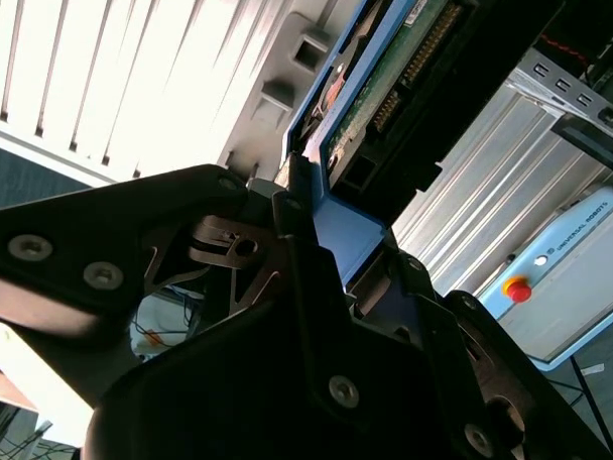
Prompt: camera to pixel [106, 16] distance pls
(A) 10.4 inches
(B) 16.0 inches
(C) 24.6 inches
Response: (B) 16.0 inches

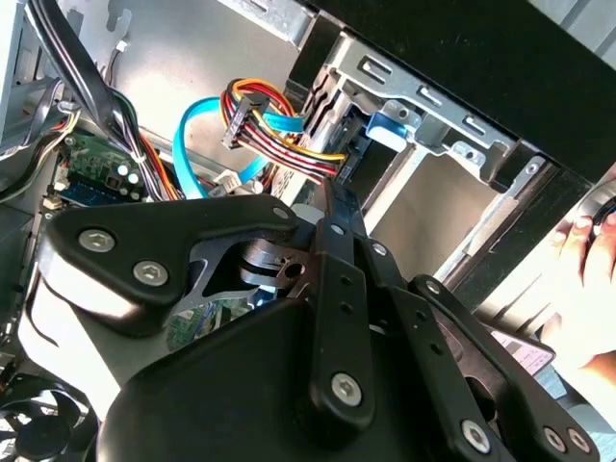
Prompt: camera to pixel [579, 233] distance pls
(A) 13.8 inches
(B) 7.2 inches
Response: (A) 13.8 inches

